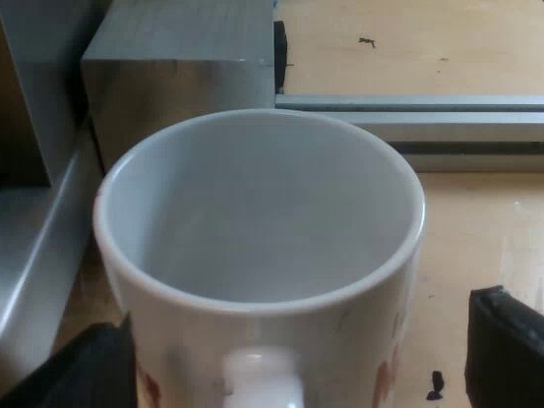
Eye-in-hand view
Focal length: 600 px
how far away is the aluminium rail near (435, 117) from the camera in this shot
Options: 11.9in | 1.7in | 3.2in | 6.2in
11.9in

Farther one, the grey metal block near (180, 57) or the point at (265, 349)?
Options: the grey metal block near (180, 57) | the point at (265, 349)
the grey metal block near (180, 57)

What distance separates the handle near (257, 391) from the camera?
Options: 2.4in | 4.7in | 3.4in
4.7in

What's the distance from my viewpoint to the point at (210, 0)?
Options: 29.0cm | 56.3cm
29.0cm

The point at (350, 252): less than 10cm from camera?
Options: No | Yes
No

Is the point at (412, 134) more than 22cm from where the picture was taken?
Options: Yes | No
Yes

